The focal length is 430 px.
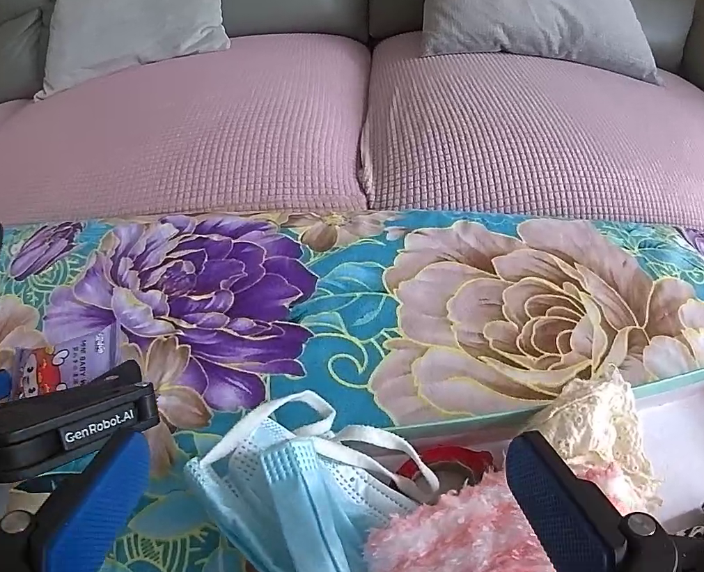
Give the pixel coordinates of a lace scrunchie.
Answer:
(595,412)

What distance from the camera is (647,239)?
29.5 centimetres

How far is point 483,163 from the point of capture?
14.82 inches

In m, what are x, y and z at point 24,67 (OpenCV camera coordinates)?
(-0.802, -0.565, 0.734)

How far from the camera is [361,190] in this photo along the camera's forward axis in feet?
1.335

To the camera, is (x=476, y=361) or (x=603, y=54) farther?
(x=603, y=54)

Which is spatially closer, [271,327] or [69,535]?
[69,535]

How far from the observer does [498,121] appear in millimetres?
416

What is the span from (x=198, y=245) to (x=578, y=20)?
0.634 meters

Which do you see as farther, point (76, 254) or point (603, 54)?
point (603, 54)

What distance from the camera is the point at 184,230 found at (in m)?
0.319

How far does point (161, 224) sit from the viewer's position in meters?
0.326

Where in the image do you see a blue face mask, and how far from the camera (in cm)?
(309,503), 12.5 cm

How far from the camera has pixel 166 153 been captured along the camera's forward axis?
40.3 centimetres

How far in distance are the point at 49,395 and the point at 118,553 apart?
0.090 m

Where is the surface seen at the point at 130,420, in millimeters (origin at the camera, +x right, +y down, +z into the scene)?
(-98, 59, 165)

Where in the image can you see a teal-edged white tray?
[693, 407]

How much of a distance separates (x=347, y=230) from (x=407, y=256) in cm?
5.1

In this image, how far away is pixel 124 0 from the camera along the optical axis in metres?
0.562

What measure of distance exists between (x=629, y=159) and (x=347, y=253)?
33.3 centimetres
